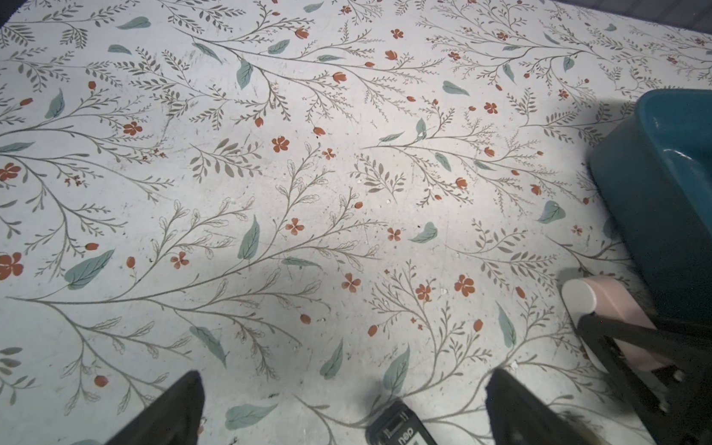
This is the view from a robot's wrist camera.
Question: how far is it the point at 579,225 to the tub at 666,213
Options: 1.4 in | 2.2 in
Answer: 2.2 in

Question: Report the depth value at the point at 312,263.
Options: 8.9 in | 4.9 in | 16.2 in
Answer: 8.9 in

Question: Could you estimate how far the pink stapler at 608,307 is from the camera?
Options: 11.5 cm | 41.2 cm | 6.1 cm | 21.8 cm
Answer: 21.8 cm

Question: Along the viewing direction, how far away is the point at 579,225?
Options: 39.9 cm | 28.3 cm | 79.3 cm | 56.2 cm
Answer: 28.3 cm

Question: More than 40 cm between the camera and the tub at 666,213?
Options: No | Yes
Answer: No

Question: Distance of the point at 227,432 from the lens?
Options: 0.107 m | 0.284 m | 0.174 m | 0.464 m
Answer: 0.174 m

